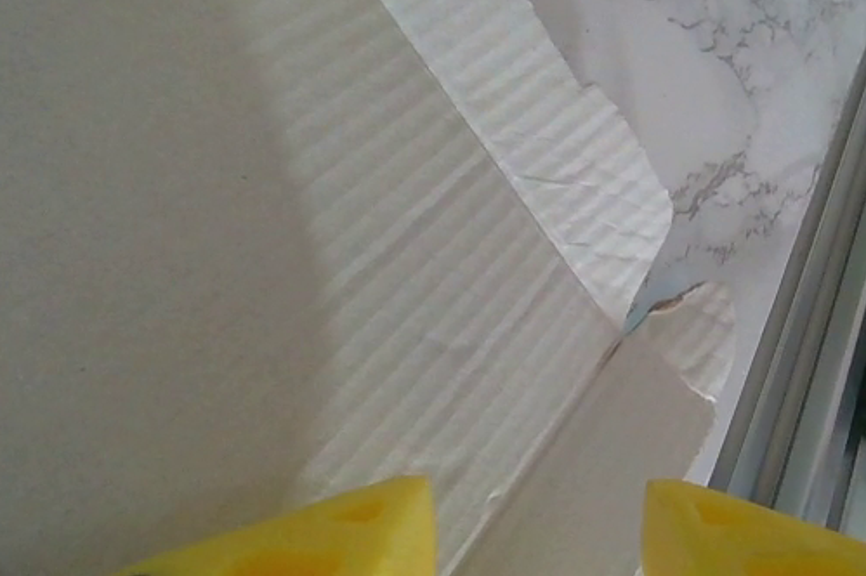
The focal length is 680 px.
How far from the tips of my gripper is the metal rail at pixel (x=814, y=410)?
4.8 inches.

